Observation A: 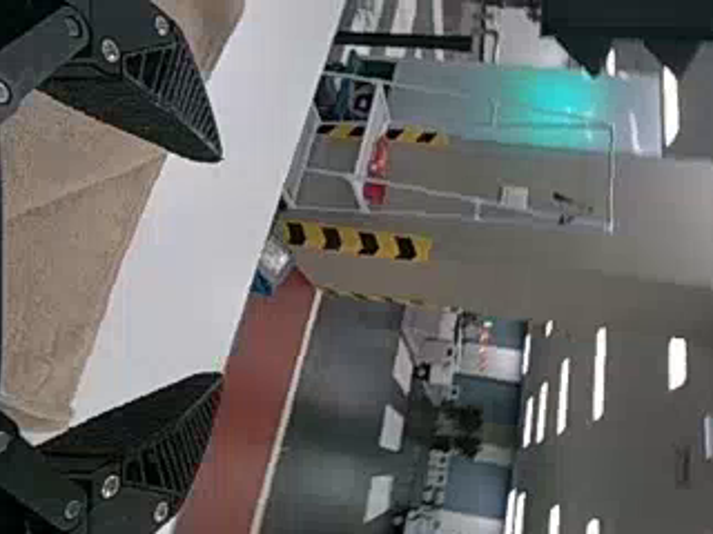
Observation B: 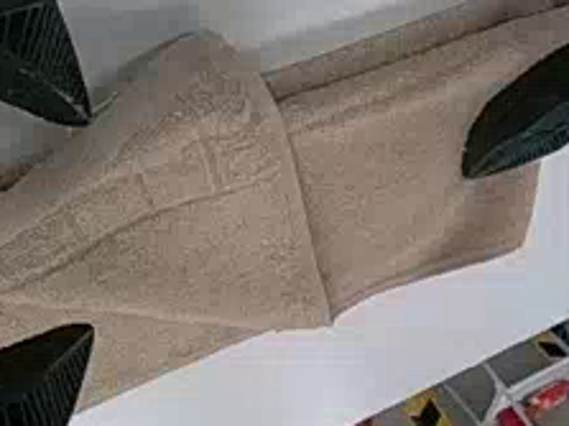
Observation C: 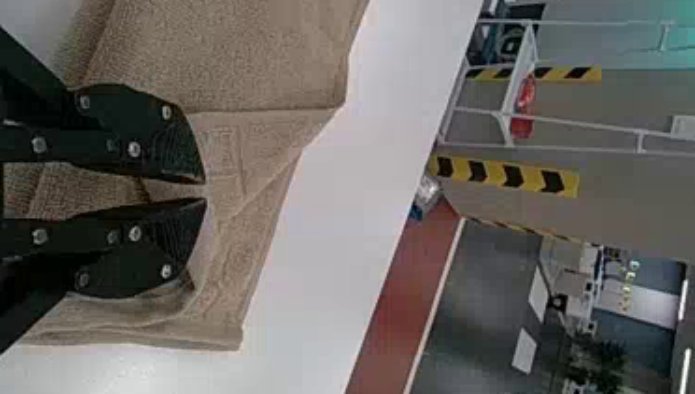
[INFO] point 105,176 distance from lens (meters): 0.2
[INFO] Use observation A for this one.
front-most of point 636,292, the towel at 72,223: towel at 72,223
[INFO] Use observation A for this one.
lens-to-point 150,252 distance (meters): 0.4
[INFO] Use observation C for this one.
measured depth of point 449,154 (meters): 2.3
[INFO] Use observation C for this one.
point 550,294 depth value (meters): 7.9
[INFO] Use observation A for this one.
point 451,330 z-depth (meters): 8.9
